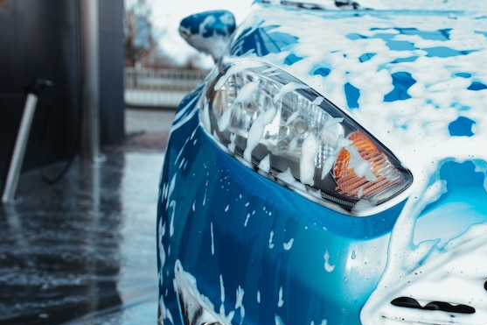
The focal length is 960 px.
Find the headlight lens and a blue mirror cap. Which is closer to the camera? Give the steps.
Headlight lens: pixel (300, 138), depth ≈ 225.4 cm
Blue mirror cap: pixel (208, 31), depth ≈ 323.8 cm
Depths: 225.4 < 323.8
Closer to the camera: headlight lens
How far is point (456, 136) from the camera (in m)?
2.14
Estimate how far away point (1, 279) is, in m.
4.07
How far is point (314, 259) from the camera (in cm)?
207.3
